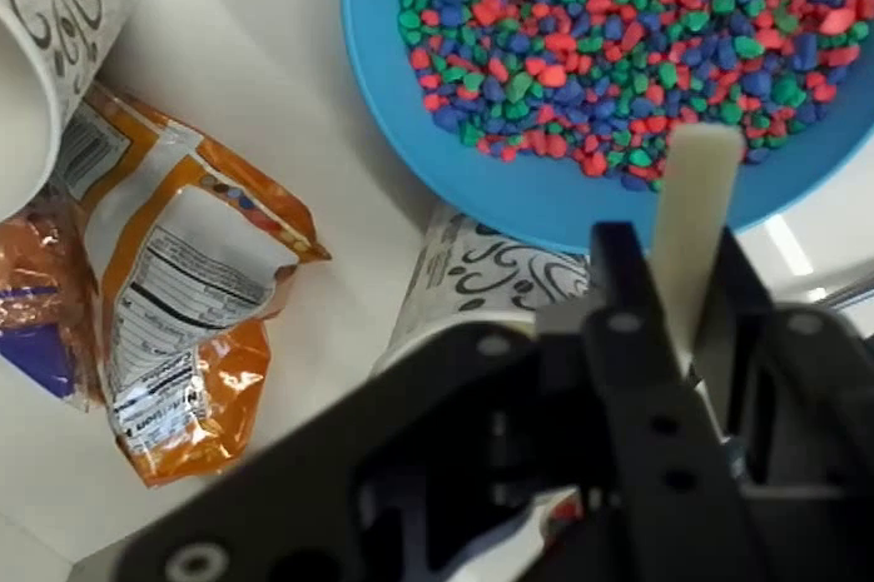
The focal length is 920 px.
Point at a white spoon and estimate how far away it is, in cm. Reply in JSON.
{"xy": [695, 208], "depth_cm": 14.9}
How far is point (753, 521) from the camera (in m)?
0.08
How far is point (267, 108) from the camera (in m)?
0.36
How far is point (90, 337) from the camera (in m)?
0.38
